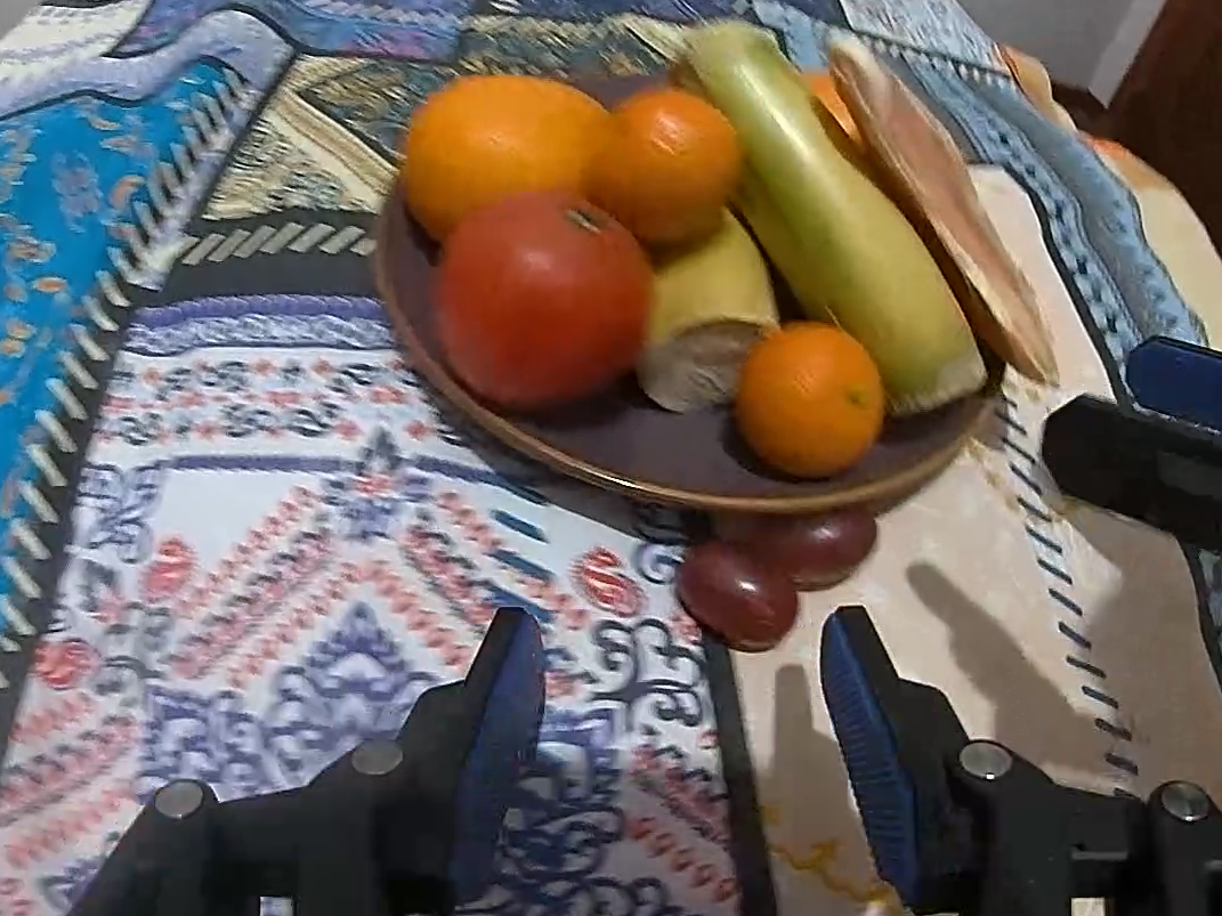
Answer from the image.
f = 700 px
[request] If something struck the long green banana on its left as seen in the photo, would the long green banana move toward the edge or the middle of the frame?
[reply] The edge
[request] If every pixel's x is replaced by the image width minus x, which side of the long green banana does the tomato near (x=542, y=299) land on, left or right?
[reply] Right
